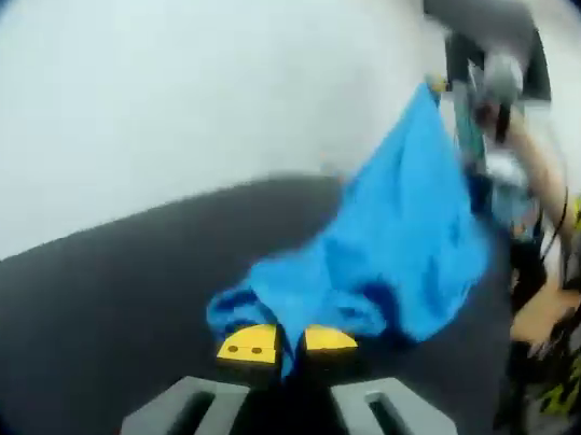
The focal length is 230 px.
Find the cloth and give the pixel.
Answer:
(393, 253)

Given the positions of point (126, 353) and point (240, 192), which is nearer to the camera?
point (126, 353)

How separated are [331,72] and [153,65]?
27.50 inches

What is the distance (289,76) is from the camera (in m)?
0.691

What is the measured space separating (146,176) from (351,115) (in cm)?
90.3

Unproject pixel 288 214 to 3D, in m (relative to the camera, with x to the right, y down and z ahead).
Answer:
(-0.004, -0.005, 0.438)

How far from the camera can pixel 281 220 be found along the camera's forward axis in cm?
41.1

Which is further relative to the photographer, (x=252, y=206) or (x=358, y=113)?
(x=358, y=113)

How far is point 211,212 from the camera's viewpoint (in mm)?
458

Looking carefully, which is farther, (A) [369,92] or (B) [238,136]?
(A) [369,92]

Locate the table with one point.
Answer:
(92, 307)

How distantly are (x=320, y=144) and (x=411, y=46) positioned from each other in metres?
1.433

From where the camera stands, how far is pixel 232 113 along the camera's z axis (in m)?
0.600

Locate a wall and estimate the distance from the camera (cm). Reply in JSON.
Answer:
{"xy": [178, 81], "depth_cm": 46.1}

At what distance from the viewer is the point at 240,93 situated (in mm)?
597

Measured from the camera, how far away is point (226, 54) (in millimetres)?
519

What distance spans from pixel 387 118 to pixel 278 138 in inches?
34.38

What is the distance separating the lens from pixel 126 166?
1.444 feet

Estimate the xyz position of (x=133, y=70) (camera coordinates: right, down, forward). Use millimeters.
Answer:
(-380, -358, 367)

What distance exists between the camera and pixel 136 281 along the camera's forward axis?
228mm
